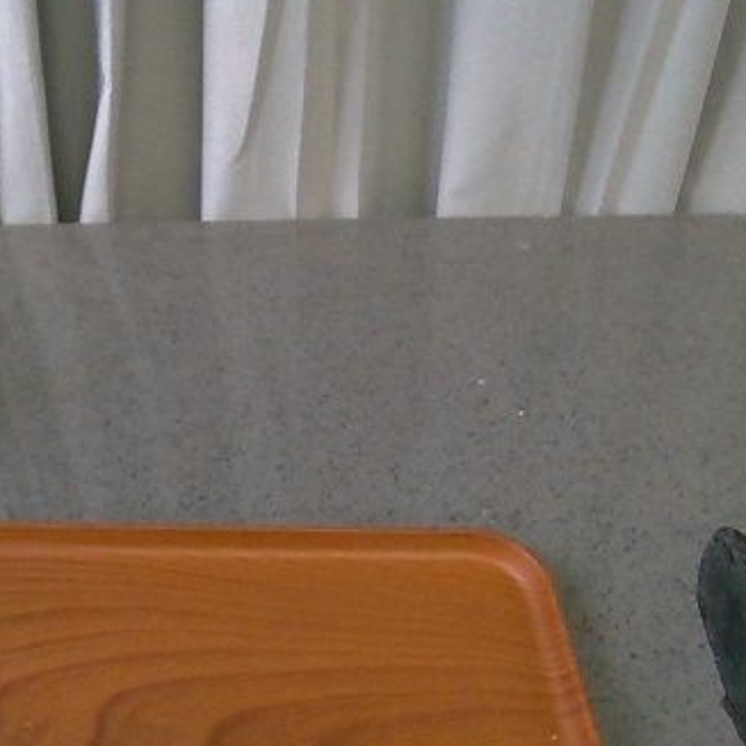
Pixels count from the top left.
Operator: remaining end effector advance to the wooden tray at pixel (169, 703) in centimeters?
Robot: 16 centimeters
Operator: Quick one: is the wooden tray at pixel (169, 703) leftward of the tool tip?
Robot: yep
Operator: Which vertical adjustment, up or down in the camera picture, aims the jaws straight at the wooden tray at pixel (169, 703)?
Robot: down
